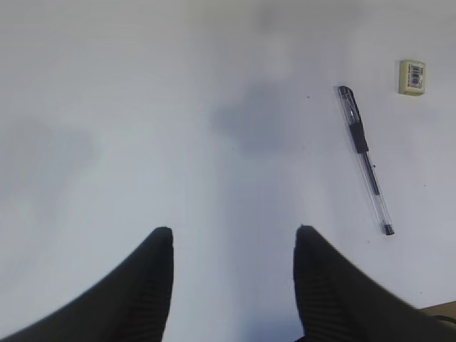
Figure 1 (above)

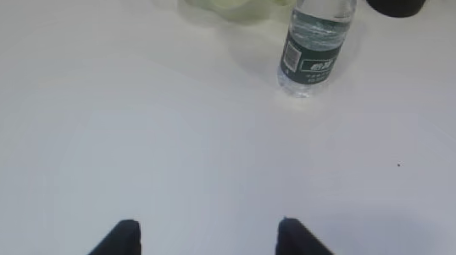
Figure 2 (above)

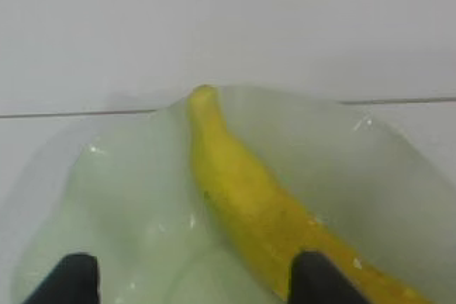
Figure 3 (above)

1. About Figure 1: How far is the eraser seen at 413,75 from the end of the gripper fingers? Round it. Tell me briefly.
approx 32 centimetres
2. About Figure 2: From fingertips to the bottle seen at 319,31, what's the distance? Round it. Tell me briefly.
Around 34 centimetres, I'd say.
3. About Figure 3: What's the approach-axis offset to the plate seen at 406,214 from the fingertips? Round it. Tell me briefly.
About 20 centimetres, forward only.
